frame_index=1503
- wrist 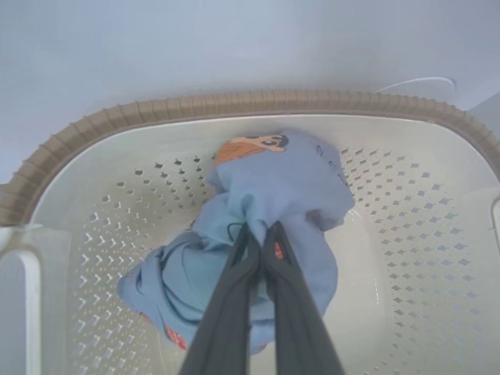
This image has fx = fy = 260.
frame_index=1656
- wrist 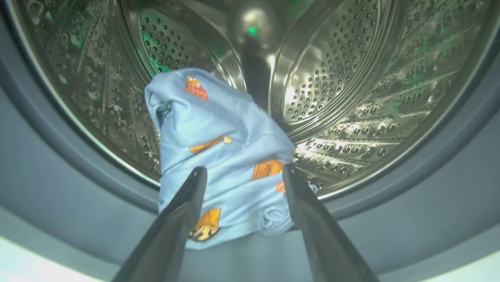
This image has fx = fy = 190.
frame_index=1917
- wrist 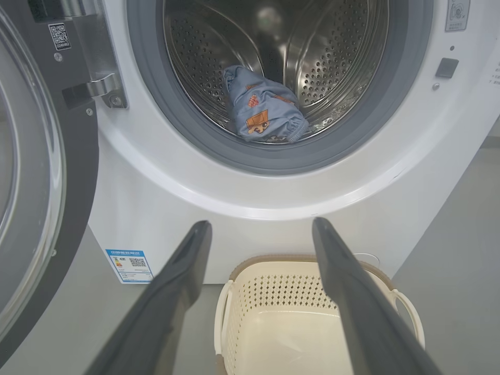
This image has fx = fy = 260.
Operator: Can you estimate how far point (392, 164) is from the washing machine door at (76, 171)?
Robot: 38.6 centimeters
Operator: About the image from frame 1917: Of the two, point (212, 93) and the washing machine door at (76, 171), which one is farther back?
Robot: point (212, 93)
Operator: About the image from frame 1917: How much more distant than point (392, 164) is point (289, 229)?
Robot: 6.7 centimeters
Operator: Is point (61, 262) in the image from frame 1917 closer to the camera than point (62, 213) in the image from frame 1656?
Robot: no
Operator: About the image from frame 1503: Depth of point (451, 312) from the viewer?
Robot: 19.4 centimeters
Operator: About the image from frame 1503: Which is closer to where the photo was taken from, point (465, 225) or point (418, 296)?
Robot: point (465, 225)
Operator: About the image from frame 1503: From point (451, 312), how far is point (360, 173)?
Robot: 13.8 centimeters
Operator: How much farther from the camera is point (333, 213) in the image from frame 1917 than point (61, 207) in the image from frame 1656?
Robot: 27.4 centimeters
